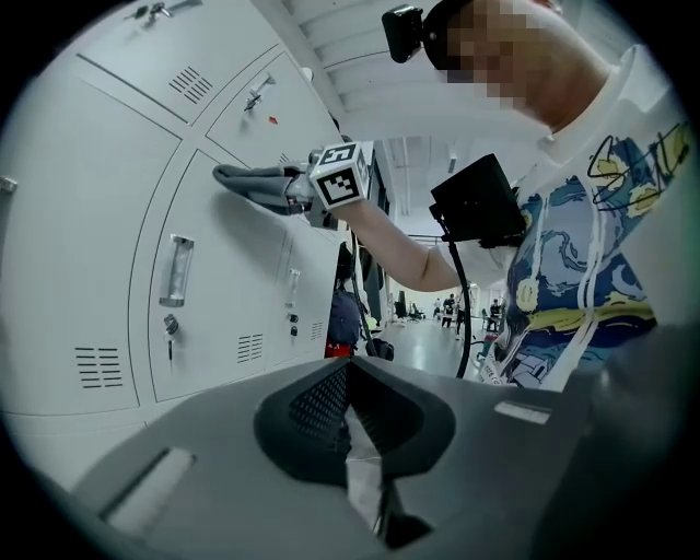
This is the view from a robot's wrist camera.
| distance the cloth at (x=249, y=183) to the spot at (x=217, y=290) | 20 centimetres |
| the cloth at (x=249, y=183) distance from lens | 21 centimetres |
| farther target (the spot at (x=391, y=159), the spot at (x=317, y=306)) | the spot at (x=391, y=159) |
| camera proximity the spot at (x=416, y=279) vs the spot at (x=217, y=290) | the spot at (x=217, y=290) |
